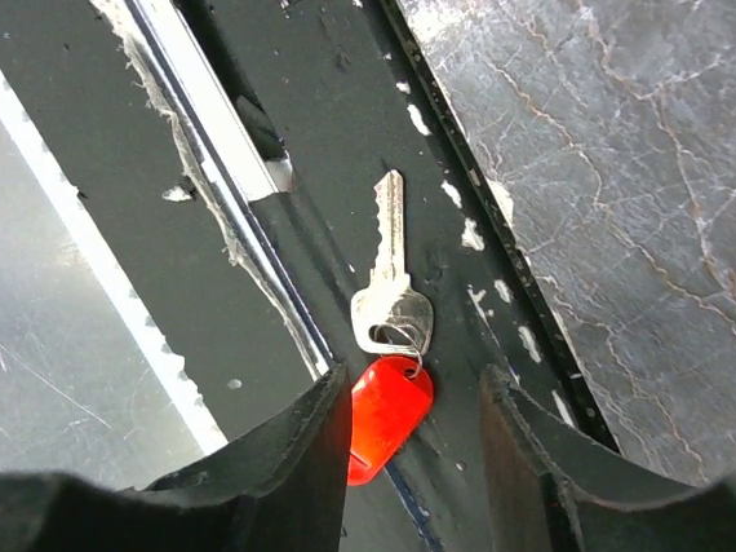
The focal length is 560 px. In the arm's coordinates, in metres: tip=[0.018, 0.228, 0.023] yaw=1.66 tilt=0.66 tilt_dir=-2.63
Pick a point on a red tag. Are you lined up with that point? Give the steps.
Red tag: at (390, 394)
Where the gripper would land if lowered straight down: (429, 356)
Error right in the image ≈ -0.010 m
Error up in the image ≈ -0.010 m
Image right, in the arm's axes = (cos(yaw), sin(yaw)) = (cos(1.66), sin(1.66)) = (-0.089, 0.996)
Image up, in the arm's axes = (-sin(yaw), cos(yaw)) = (-0.996, -0.089)
Move = error right * image right + error up * image up = -0.010 * (-0.089, 0.996) + (-0.010) * (-0.996, -0.089) = (0.011, -0.009) m
Goal = tip + move = (0.018, 0.228) + (0.011, -0.009) = (0.029, 0.219) m
Length of the move = sqrt(0.011^2 + (-0.009)^2) = 0.014 m
Lined up (within 0.02 m)? 0.014 < 0.02, so yes
